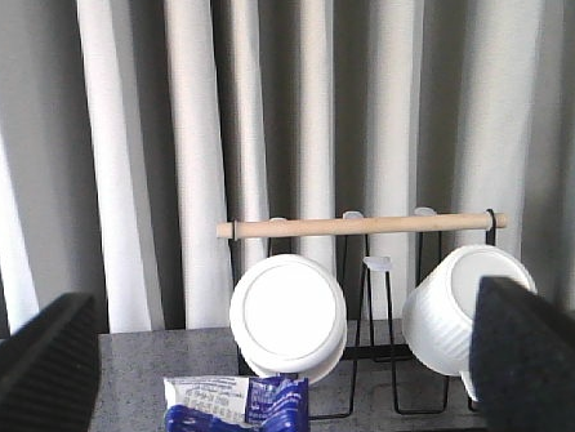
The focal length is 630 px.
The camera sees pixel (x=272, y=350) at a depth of 465 mm.
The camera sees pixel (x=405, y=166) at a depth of 641 mm.
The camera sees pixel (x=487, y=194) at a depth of 665 mm.
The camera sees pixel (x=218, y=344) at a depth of 690 mm.
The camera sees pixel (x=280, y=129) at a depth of 648 mm.
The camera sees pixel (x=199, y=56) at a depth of 587 mm.
